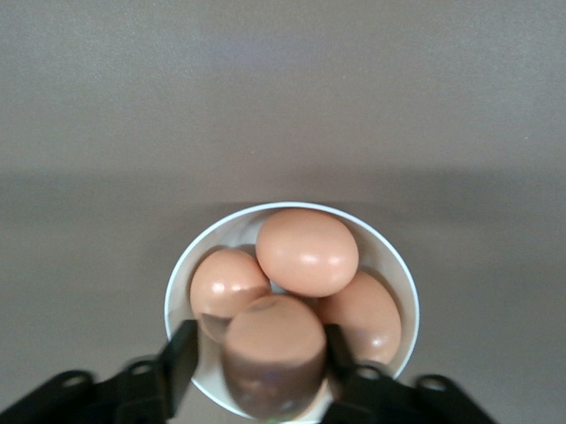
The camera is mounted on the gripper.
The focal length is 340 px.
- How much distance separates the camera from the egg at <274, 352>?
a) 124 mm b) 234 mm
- a) 124 mm
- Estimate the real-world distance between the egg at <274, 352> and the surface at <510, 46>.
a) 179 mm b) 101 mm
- a) 179 mm
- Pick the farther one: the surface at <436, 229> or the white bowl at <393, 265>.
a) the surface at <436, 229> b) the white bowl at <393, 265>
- a) the surface at <436, 229>
